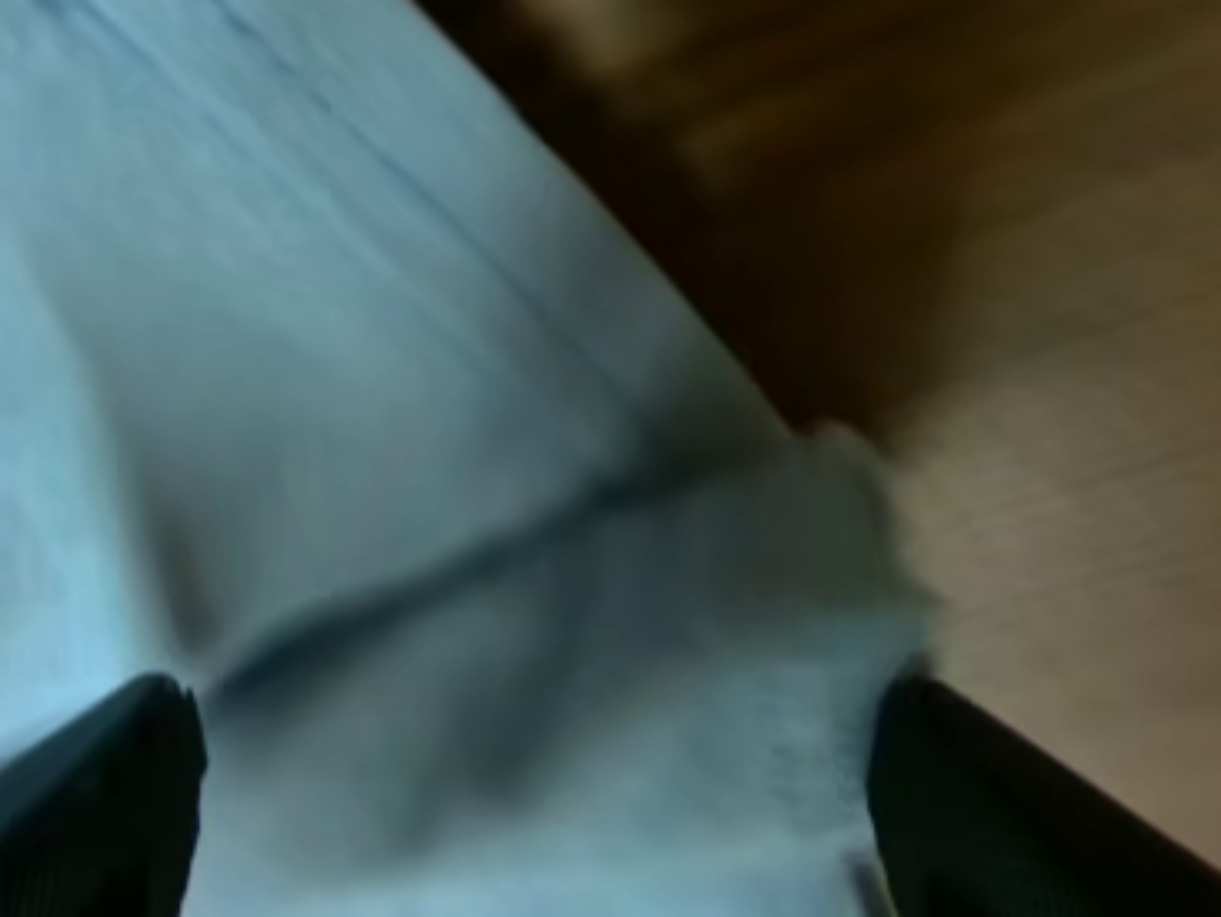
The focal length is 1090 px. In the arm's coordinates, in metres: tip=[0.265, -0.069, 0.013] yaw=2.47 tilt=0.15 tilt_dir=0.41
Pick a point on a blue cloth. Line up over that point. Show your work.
Blue cloth: at (81, 345)
Spot straight below the gripper: (547, 577)
Gap right in the picture ≈ -0.043 m
Gap up in the picture ≈ 0.026 m
Picture right, in the arm's axes = (cos(yaw), sin(yaw)) = (cos(2.47), sin(2.47)) = (-0.783, 0.622)
Picture up, in the arm's axes = (-sin(yaw), cos(yaw)) = (-0.622, -0.783)
Move = gap right * picture right + gap up * picture up = -0.043 * (-0.783, 0.622) + 0.026 * (-0.622, -0.783) = (0.017, -0.047) m
Target = tip + move = (0.265, -0.069) + (0.017, -0.047) = (0.282, -0.116) m
Length of the move = sqrt(0.017^2 + (-0.047)^2) = 0.050 m
Lined up to begin with (within 0.02 m)? 0.050 >= 0.02, so no
